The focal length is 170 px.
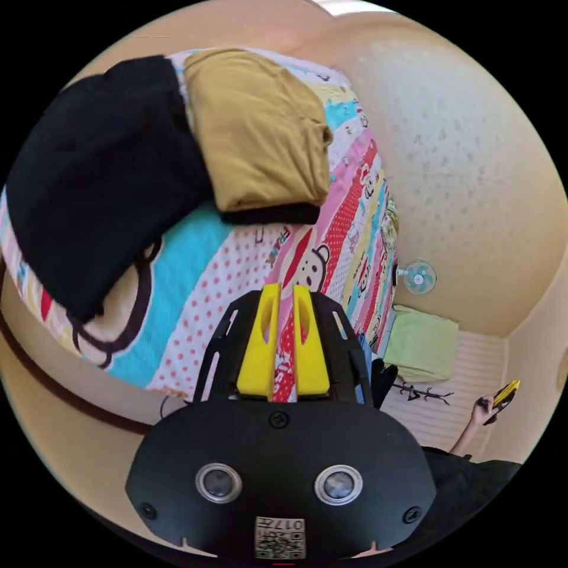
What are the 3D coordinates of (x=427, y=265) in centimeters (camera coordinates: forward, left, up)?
(120.1, -130.3, 21.6)

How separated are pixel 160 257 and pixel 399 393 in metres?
2.835

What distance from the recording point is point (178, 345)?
185 mm

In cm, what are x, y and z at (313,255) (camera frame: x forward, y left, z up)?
(40.2, -6.9, 8.1)

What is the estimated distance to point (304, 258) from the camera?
0.378 metres

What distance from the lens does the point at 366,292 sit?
2.612ft

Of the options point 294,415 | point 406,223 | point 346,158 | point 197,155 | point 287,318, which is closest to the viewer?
point 294,415

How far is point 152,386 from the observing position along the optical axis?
0.164 meters

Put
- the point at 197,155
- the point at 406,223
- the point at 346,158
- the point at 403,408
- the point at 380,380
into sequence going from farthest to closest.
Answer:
the point at 403,408 > the point at 406,223 > the point at 380,380 > the point at 346,158 > the point at 197,155

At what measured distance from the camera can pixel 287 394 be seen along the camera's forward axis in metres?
0.356

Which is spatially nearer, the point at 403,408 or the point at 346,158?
the point at 346,158

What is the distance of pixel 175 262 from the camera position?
176 mm

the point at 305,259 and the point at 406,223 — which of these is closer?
the point at 305,259

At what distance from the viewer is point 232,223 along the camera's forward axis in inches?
8.99

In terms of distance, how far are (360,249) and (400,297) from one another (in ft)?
6.144

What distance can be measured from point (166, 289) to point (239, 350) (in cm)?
15.6

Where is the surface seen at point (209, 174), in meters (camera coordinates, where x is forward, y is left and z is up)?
(0.152, 0.087, 0.130)

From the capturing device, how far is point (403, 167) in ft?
2.635

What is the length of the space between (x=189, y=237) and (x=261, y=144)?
0.498 ft

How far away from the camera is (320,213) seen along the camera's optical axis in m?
0.397

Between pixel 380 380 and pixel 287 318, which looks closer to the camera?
pixel 287 318

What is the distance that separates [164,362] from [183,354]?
0.097 feet

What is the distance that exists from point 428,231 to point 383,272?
666 millimetres
